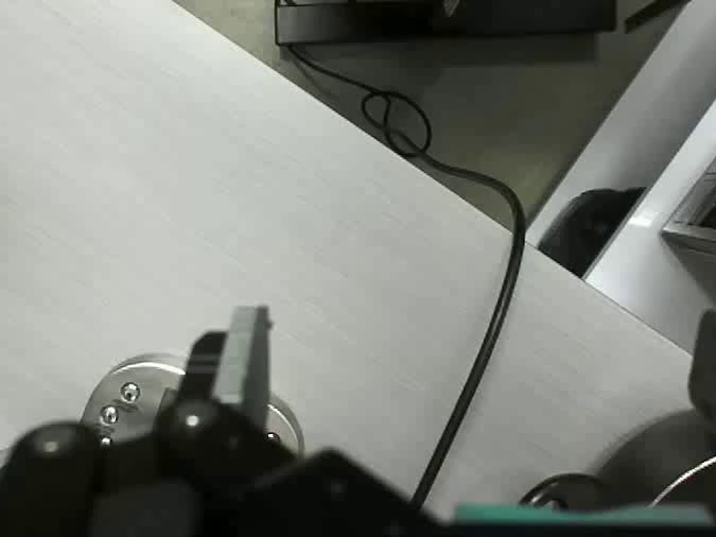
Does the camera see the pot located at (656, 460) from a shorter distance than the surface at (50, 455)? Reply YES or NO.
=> NO.
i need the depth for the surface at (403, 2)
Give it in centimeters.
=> About 149.3 centimeters.
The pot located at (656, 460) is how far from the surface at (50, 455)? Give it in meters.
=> About 0.525 meters.
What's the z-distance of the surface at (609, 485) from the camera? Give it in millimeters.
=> About 576 millimeters.
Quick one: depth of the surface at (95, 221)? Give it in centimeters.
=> About 59.4 centimeters.
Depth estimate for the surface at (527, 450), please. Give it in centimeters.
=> About 61.5 centimeters.
